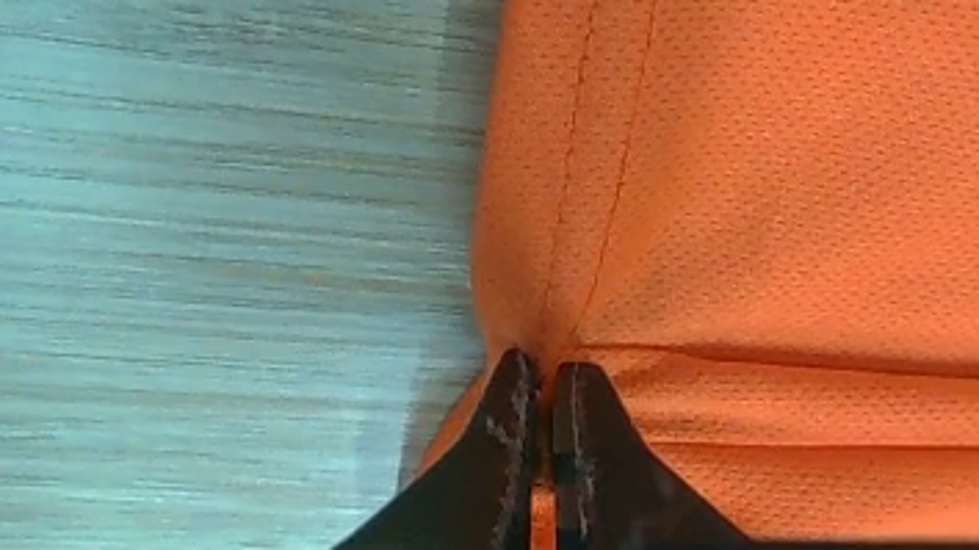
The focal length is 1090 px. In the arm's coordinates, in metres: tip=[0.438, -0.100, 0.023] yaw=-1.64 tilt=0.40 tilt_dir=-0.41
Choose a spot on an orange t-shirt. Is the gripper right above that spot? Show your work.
Orange t-shirt: at (972, 158)
Spot straight below the gripper: (547, 353)
Error right in the image ≈ 0.057 m
Error up in the image ≈ 0.029 m
Image right, in the arm's axes = (cos(yaw), sin(yaw)) = (cos(-1.64), sin(-1.64)) = (-0.069, -0.998)
Image up, in the arm's axes = (-sin(yaw), cos(yaw)) = (0.998, -0.069)
Move = error right × image right + error up × image up = 0.057 × (-0.069, -0.998) + 0.029 × (0.998, -0.069) = (0.025, -0.059) m
Goal = tip + move = (0.438, -0.100) + (0.025, -0.059) = (0.463, -0.159) m
Length of the move = √(0.025² + (-0.059)²) = 0.064 m
Lined up (within 0.02 m)? 0.064 ≥ 0.02, so no
